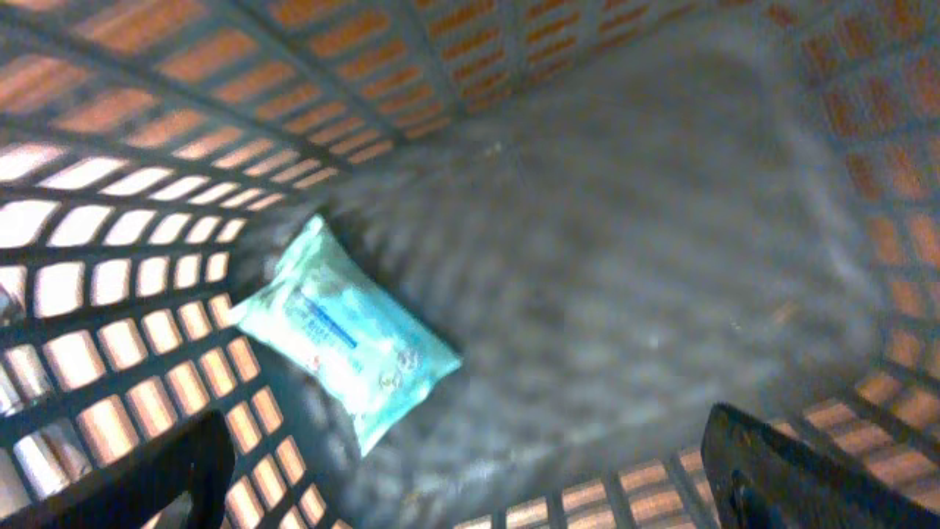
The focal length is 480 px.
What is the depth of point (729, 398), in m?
0.292
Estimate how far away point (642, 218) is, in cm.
28.7
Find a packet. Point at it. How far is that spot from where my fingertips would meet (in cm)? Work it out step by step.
Where the fingertips would meet: at (467, 435), depth ≈ 9.5 cm
Packet: at (320, 315), depth ≈ 27.2 cm
Ahead = object depth − fingertip depth = 27.2 − 9.5 = 17.7 cm
Right of the fingertips ≈ -8.5 cm
Down from the fingertips ≈ -0.6 cm
Distance = √(ahead² + right² + down²) = √(17.7² + (-8.5)² + (-0.6)²) = 19.6 cm
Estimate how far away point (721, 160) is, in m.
0.278
